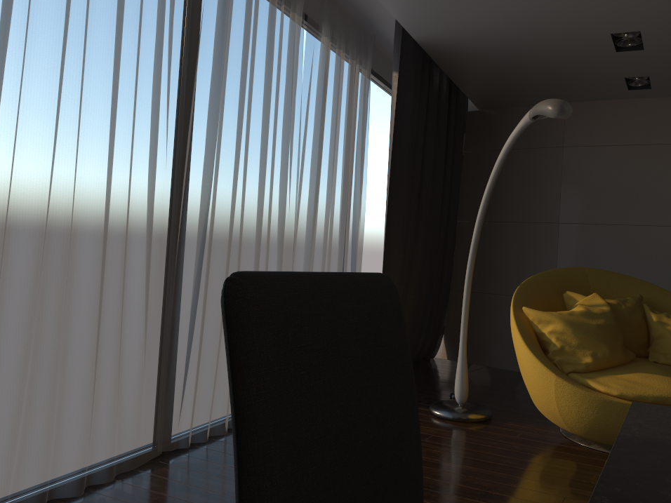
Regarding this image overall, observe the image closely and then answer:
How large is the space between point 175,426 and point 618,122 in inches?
172

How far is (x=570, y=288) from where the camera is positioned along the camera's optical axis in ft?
13.0

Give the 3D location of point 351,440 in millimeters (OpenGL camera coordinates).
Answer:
(19, -216, -711)

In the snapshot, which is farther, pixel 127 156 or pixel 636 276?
pixel 636 276

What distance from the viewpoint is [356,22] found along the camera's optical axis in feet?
14.8

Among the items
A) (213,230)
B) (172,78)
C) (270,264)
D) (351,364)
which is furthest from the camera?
(270,264)

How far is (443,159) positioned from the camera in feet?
17.5

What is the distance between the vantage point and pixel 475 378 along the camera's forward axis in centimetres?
520

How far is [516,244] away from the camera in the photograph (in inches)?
223

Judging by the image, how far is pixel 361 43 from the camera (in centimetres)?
461

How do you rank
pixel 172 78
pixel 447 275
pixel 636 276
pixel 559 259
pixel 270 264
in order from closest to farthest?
pixel 172 78
pixel 270 264
pixel 636 276
pixel 559 259
pixel 447 275

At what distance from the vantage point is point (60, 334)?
2351mm

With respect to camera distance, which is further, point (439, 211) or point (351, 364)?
point (439, 211)

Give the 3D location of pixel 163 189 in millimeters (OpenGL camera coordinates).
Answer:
(-745, 271, -2794)

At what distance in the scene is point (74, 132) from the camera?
2.36m

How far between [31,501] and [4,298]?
0.73 metres

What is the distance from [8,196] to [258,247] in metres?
1.48

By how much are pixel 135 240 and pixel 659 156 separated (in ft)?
14.2

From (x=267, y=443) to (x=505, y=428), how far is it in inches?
132

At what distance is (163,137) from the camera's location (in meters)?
2.77

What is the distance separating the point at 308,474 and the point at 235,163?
2.72 metres

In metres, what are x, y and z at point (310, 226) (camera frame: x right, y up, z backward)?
(-0.16, 0.16, -3.99)

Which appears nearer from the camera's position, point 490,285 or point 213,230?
point 213,230
